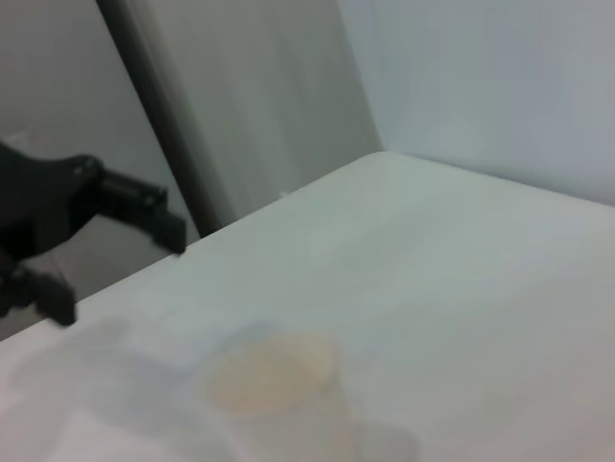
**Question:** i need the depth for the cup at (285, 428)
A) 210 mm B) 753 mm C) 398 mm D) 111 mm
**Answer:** C

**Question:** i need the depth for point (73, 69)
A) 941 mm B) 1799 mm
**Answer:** B

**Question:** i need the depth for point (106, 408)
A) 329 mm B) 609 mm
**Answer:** B

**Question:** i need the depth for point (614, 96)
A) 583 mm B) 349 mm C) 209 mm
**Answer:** A

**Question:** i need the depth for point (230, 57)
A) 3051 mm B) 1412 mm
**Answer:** B

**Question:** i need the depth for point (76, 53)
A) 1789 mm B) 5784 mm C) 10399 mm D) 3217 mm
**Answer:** A

